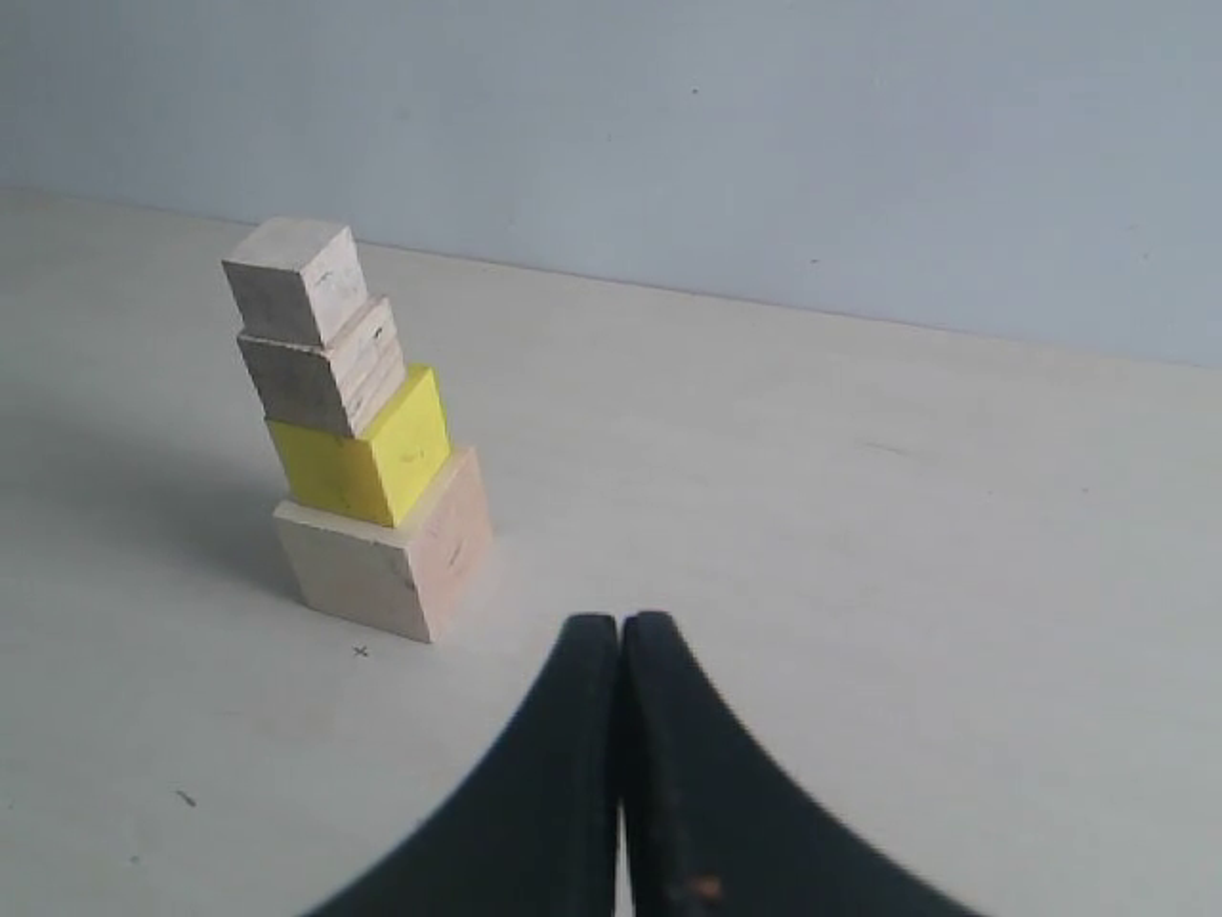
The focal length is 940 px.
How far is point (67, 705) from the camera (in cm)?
50.5
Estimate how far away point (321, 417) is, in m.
0.437
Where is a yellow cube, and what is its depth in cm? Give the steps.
Position in the image: (371, 476)
Opposite edges: (290, 488), (445, 429)
Size in the image = √((445 - 290)² + (488 - 429)²) = 166 px
Actual size ≈ 8.4 cm
Distance = focal length × actual size / size in the image = 940 × 8.4 / 166 = 47.6 cm
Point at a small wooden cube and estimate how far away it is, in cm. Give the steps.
Position in the image: (333, 390)
Opposite edges: (257, 395), (401, 357)
Size in the image = √((401 - 257)² + (395 - 357)²) = 149 px
Actual size ≈ 6.8 cm
Distance = focal length × actual size / size in the image = 940 × 6.8 / 149 = 42.9 cm
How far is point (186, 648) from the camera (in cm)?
52.8
